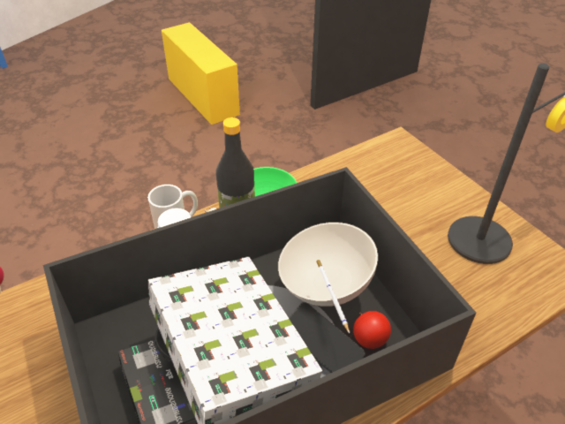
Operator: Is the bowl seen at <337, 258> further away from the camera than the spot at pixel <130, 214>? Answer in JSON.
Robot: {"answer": false}
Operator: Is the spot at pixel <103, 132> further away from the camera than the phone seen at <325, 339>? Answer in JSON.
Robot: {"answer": true}
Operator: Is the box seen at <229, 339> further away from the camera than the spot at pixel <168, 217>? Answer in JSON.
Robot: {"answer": false}
